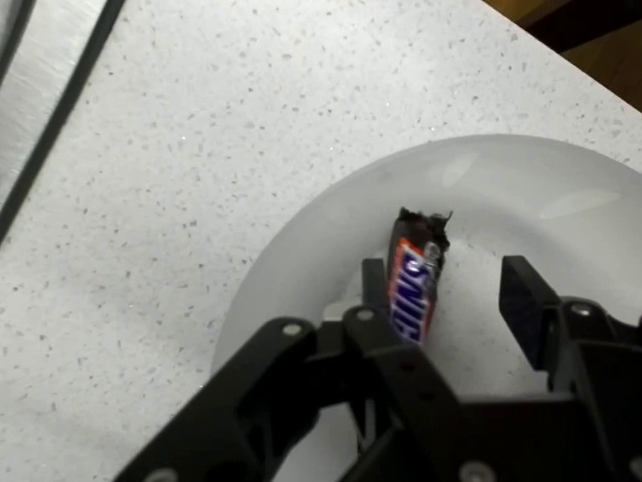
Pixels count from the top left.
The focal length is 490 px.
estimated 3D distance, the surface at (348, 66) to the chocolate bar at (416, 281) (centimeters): 11.4
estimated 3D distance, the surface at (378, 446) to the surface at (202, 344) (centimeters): 19.5
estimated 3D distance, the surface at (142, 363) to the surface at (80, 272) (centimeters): 5.7
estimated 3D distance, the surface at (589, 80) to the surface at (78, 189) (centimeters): 26.8
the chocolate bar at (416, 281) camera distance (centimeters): 21.4
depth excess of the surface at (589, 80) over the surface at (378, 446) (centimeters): 16.2
